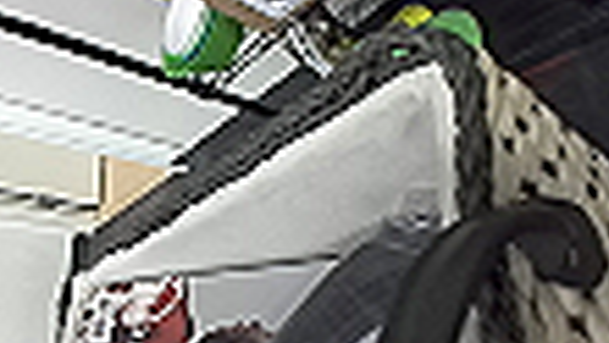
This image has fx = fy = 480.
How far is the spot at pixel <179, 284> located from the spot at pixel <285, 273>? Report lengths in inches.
3.3
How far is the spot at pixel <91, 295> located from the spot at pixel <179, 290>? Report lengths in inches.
3.1
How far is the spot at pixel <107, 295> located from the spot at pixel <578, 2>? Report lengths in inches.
15.2
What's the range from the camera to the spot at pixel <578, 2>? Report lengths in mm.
334
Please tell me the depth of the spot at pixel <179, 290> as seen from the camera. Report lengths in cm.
32.9
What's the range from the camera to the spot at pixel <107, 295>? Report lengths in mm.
349
